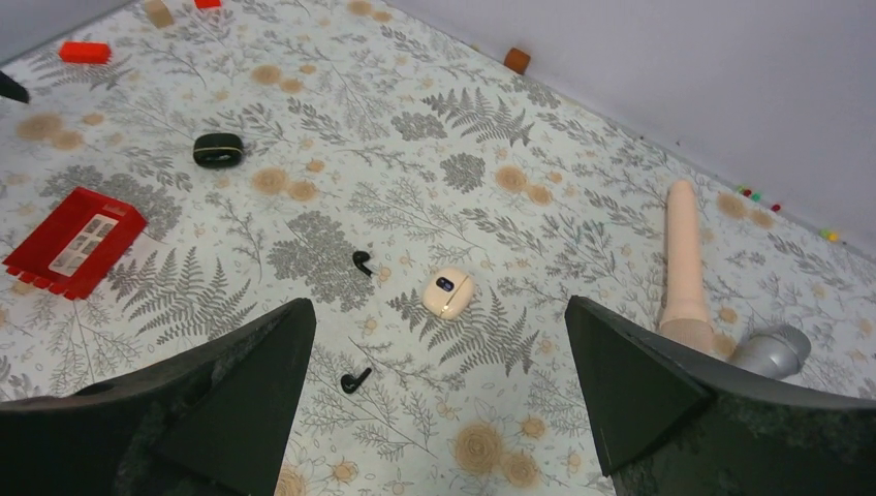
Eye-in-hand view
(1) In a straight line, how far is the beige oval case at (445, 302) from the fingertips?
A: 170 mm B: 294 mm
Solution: B: 294 mm
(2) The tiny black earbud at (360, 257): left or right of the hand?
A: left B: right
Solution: A: left
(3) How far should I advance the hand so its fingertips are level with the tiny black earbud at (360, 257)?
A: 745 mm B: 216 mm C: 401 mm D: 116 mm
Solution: B: 216 mm
